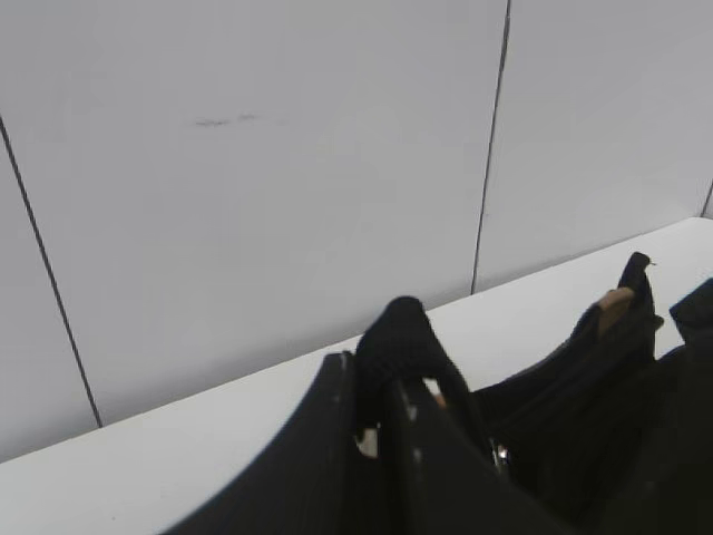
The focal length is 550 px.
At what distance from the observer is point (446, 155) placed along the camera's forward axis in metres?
0.499

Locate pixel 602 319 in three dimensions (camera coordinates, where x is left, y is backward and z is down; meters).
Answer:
(-0.122, -0.273, 0.035)

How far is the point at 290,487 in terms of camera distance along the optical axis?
7.0 centimetres

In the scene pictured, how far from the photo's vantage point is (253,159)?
0.414m

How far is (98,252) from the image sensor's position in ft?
1.283

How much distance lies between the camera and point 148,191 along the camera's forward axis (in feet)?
1.272

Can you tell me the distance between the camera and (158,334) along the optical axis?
0.445 meters

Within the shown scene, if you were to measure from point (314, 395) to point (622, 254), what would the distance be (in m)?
0.646

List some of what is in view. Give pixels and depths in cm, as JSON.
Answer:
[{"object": "panelled white wall", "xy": [279, 167], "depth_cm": 42.7}]

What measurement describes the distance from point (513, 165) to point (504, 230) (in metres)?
0.073

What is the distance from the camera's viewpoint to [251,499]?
6.8 centimetres

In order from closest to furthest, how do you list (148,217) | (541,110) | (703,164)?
(148,217) < (541,110) < (703,164)

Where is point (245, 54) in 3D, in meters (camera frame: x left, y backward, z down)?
(0.076, -0.376, -0.133)

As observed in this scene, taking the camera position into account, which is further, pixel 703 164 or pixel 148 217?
pixel 703 164

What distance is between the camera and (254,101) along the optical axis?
0.394m

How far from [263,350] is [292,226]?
12.6 centimetres

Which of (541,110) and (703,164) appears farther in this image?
(703,164)

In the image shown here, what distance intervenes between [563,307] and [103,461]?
44.3 cm
